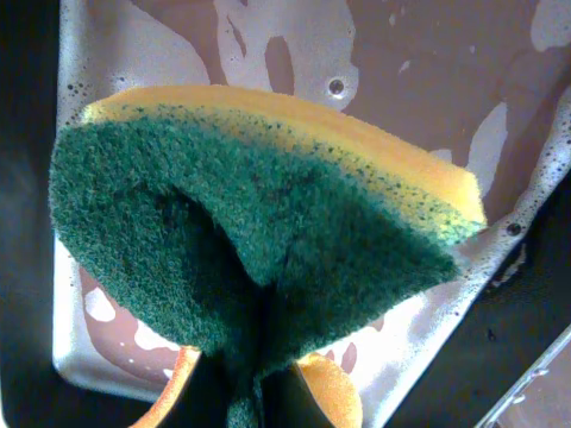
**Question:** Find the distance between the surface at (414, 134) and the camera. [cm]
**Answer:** 14.0 cm

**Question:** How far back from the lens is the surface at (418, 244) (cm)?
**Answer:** 6.5 cm

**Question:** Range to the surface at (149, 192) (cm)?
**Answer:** 7.0 cm

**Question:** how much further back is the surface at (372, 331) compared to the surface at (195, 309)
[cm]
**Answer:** 10.3 cm

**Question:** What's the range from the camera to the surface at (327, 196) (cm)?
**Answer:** 6.6 cm

